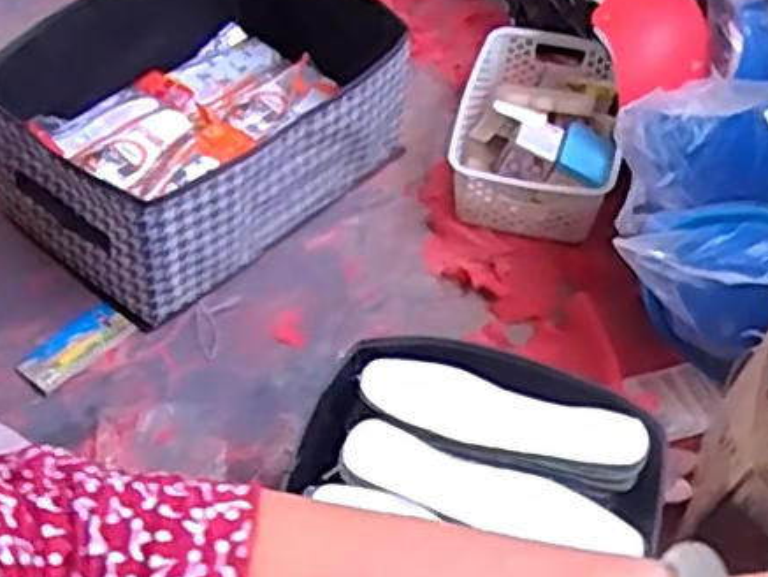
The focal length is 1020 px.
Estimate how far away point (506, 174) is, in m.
1.219
